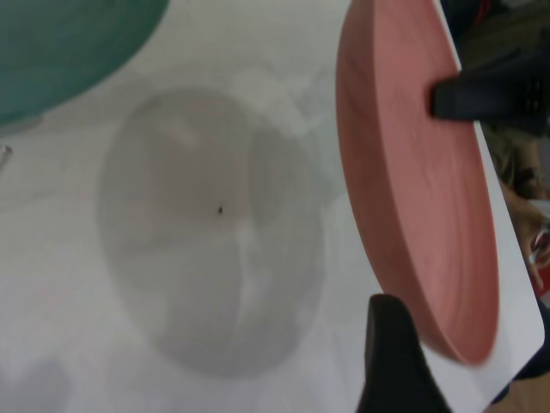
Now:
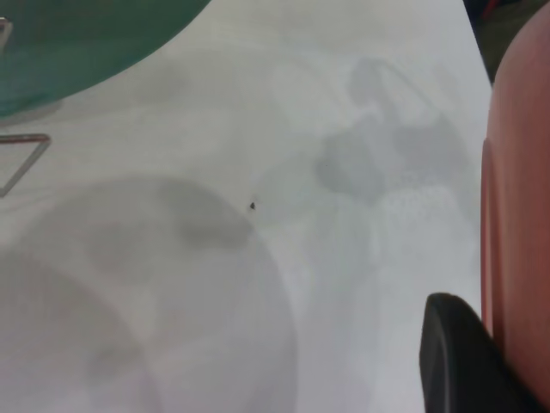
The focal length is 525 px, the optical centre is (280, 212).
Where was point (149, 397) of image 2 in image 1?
[119, 378]
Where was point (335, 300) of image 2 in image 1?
[301, 297]
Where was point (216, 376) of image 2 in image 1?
[182, 362]
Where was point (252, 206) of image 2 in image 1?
[220, 210]
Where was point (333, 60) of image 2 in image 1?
[305, 77]
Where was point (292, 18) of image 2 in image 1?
[264, 39]
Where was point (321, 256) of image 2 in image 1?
[288, 257]
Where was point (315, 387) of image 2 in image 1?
[279, 376]
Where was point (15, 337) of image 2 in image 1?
out of view
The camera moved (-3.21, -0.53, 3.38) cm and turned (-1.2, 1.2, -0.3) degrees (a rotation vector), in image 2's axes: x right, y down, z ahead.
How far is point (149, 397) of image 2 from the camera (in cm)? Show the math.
In image 1: (119, 378)
Lens distortion: small
With the camera's turn undone = (119, 378) rotated by (1.2, -1.2, 0.3) degrees = (107, 366)
Shift in x = 107 - 149 = -42 px
Pixels from centre = 107 - 280 = -173 px
Depth = (focal length * move right - pixels from centre * move ahead) / shift = (525 * (-3.21) - (-173) * 3.38) / (-42) = (-1685.25 - (-584.74)) / (-42) = -1100.51 / (-42) = 26.2 cm
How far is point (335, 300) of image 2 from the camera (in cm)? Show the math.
In image 1: (301, 297)
Lens distortion: small
With the camera's turn undone = (301, 297) rotated by (1.2, -1.2, 0.3) degrees = (290, 286)
Shift in x = 290 - 335 = -45 px
Pixels from centre = 290 - 280 = 10 px
Depth = (focal length * move right - pixels from centre * move ahead) / shift = (525 * (-3.21) - 10 * 3.38) / (-45) = (-1685.25 - 33.8) / (-45) = -1719.05 / (-45) = 38.2 cm
